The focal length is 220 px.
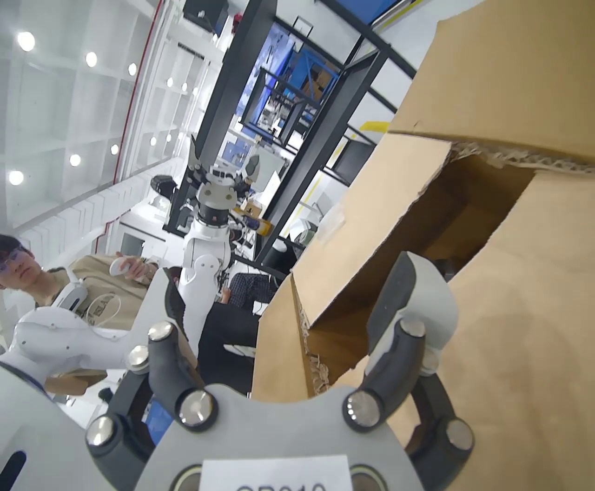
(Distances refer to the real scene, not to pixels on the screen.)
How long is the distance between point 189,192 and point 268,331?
1.880 feet

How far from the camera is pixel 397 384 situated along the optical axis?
2.44 inches

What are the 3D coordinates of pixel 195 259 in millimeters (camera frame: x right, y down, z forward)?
(-211, 42, 480)

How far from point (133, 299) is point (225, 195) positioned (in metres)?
0.806

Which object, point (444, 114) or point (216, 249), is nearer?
point (444, 114)

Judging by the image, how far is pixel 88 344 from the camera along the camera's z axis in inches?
17.20

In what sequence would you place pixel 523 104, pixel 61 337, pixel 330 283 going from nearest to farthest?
1. pixel 523 104
2. pixel 330 283
3. pixel 61 337

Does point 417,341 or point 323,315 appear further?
point 323,315

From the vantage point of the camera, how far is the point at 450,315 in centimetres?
7.6

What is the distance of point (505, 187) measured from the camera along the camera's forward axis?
7.07 inches

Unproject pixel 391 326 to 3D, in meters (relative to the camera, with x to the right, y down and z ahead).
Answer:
(0.034, 0.030, 0.076)

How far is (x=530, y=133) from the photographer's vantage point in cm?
11.4

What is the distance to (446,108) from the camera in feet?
0.601

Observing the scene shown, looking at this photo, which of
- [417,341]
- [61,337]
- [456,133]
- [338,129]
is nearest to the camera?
[417,341]

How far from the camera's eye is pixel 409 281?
83 mm

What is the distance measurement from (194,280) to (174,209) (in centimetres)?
35.4

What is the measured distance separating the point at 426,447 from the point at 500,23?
0.891 ft

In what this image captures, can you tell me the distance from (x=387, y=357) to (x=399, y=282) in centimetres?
3.1

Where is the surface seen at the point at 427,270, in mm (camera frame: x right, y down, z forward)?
(52, 12, 85)

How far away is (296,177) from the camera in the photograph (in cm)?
79.9

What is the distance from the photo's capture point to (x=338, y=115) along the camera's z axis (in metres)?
0.641

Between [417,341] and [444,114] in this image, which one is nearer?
[417,341]

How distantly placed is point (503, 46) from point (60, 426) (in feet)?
2.333
